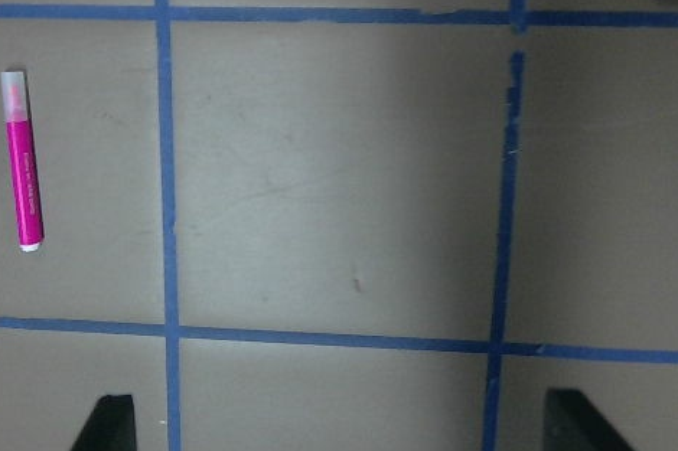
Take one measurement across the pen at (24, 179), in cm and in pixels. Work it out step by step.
True span ≈ 13.2 cm
Endpoints: (12, 69), (33, 249)
Span in the image = √((33 - 12)² + (249 - 69)²) = 181 px
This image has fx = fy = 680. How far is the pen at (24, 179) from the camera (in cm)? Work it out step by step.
Distance from the camera = focal length × true span / span in the image = 680 × 13.2 / 181 = 49.6 cm
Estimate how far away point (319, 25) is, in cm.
45.1
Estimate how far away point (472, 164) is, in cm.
46.7
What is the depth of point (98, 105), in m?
0.478
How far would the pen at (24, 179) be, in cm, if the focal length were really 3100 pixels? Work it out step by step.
Distance from the camera = focal length × true span / span in the image = 3100 × 13.2 / 181 = 226.1 cm
